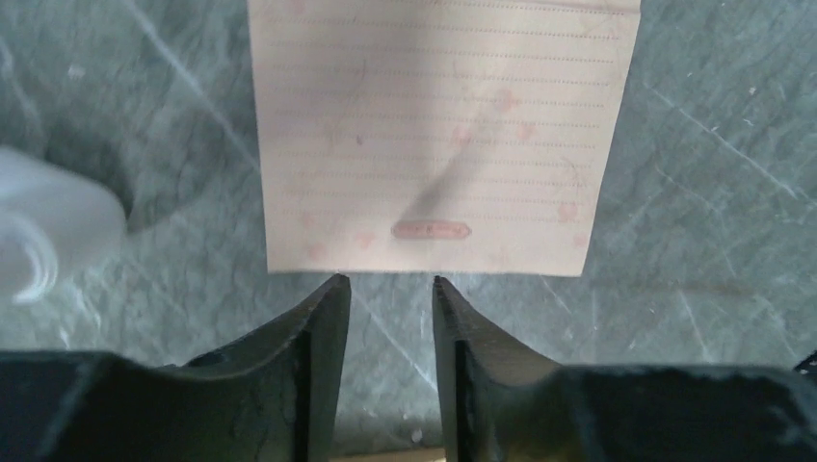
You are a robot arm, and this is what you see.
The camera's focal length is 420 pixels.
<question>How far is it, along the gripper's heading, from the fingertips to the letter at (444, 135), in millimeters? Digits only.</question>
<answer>55</answer>
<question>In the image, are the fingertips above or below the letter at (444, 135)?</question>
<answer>below</answer>
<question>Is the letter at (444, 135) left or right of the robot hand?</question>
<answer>right</answer>
